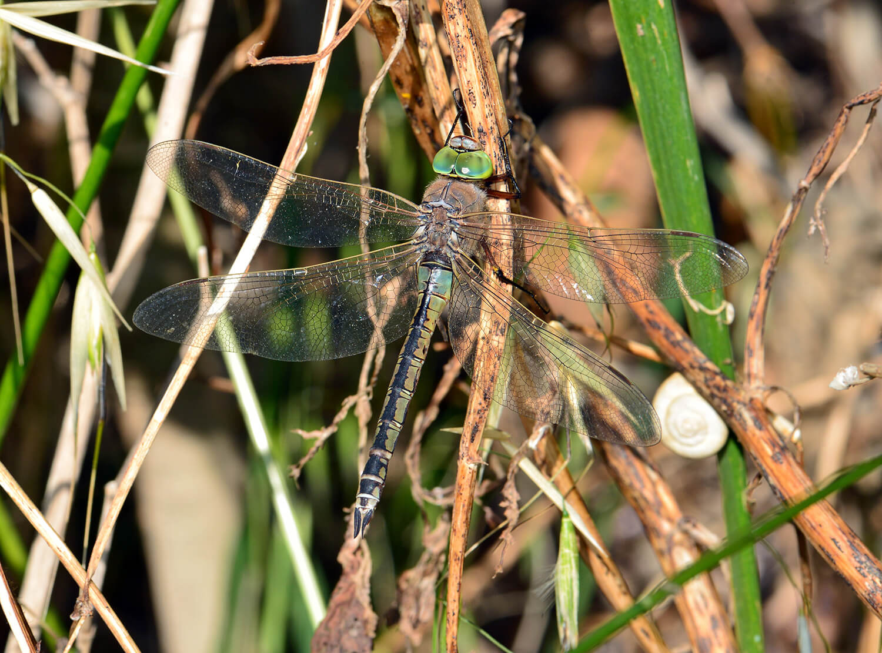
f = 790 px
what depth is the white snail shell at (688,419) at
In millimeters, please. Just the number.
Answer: 111
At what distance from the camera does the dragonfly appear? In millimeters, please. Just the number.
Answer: 123
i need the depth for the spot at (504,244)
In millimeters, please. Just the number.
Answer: 114
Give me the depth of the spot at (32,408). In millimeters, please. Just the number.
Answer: 163
